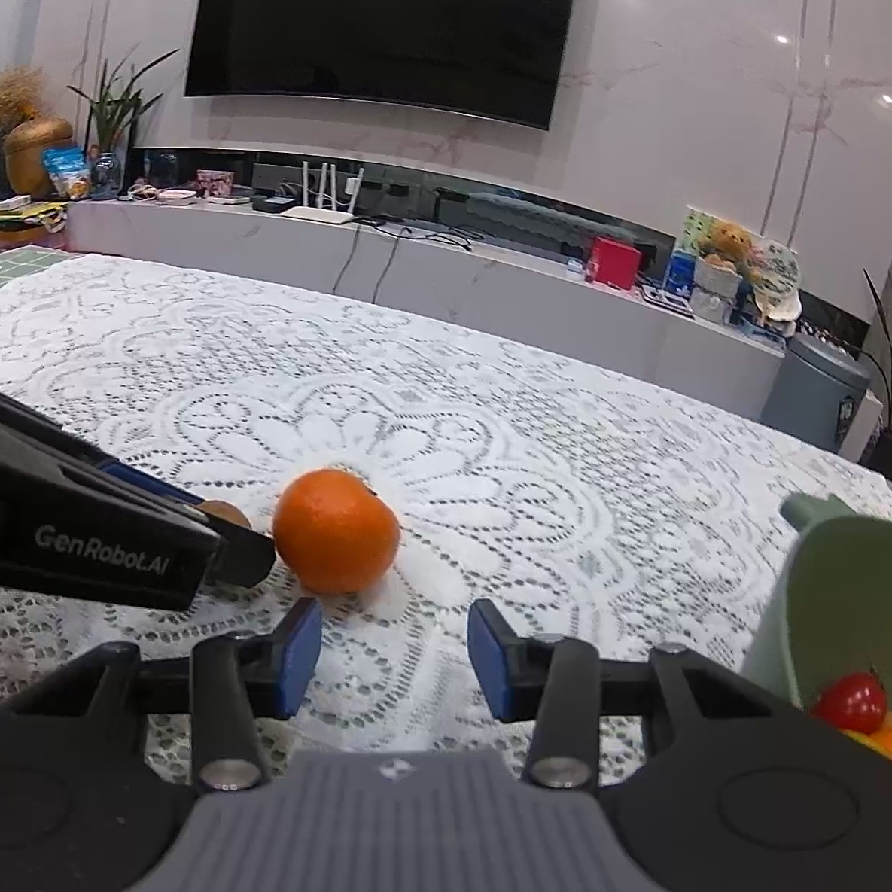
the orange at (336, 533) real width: 44 millimetres.
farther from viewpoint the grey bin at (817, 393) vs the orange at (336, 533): The grey bin.
